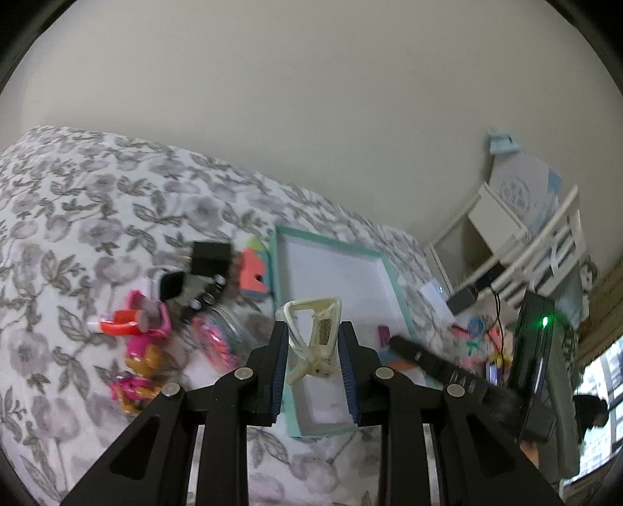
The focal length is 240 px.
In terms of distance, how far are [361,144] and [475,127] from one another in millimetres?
330

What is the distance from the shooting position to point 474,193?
0.585 metres

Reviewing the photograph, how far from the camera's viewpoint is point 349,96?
40.9cm

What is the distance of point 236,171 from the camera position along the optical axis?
46.4cm

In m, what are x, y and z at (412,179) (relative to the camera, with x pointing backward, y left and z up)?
(-0.558, -0.268, 0.232)

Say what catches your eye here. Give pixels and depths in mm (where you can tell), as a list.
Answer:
- teal-rimmed white tray [393, 280]: 430 mm
- black box [210, 259]: 263 mm
- red tube [121, 323]: 170 mm
- floral bedspread [78, 202]
- cream plastic clip [312, 339]

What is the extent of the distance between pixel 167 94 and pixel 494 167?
84.6cm

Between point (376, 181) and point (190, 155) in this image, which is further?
point (376, 181)

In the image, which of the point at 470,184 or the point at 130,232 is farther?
the point at 470,184

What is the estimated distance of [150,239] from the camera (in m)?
0.274

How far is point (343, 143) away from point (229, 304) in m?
0.424

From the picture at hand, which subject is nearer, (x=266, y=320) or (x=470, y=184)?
(x=266, y=320)

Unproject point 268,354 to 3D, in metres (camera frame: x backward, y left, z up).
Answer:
(-0.089, 0.016, -0.034)

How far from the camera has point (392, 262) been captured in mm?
525

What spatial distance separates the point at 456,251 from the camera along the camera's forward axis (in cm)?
75.8

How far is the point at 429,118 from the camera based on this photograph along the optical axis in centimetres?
43.7

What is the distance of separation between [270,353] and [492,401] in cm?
15.0

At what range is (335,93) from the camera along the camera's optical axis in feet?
1.323
